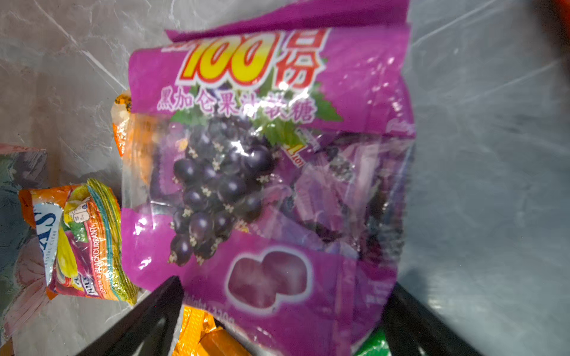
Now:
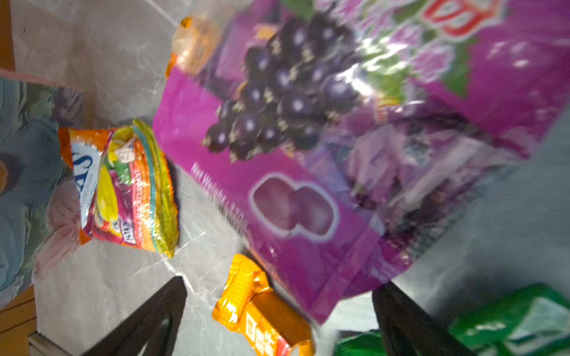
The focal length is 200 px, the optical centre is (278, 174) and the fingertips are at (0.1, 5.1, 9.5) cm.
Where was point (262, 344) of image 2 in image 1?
out of view
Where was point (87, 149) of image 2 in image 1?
[49, 207]
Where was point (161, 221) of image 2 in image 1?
[119, 272]
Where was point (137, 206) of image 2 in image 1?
[95, 261]
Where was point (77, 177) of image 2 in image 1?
[40, 236]
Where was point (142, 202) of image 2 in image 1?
[99, 257]
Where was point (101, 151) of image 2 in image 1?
[64, 207]
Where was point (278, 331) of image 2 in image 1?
out of view
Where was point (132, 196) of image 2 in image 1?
[90, 252]
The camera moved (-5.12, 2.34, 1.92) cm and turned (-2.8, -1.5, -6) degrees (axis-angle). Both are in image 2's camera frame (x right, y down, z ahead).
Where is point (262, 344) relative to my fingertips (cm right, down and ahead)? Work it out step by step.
Match in image 1: out of view, so can't triangulate
Estimated depth ≈ 14.5 cm
Right of the camera ≈ -1.2 cm
Down from the camera ≈ 11.6 cm
From the fingertips = (right, down, depth) − fingertips = (-1.2, 11.6, 14.5) − (0.1, 5.1, 9.5) = (-1.3, 6.5, 5.0) cm
Between the fingers? no
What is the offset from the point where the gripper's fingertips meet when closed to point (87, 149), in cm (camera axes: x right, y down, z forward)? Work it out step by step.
Match in image 1: (49, 207)
Lens distortion: small
With the camera's turn undone = (49, 207) rotated by (2.8, 1.5, 6) degrees = (60, 173)
Shift in x = 60 − 87 = -27 px
Pixels from centre = 60 − 278 = -218 px
Depth = (focal length × move right − pixels from centre × move ahead) / shift = (200 × (-5.12) − (-218) × 1.92) / (-27) = (-1024 − (-418.56)) / (-27) = -605.44 / (-27) = 22.4 cm
Right of the camera ≈ -21.5 cm
Down from the camera ≈ -2.6 cm
From the fingertips = (right, down, depth) − fingertips = (-21.5, -2.6, 22.4) − (0.1, 5.1, 9.5) = (-21.6, -7.7, 12.9) cm
Between the fingers? no
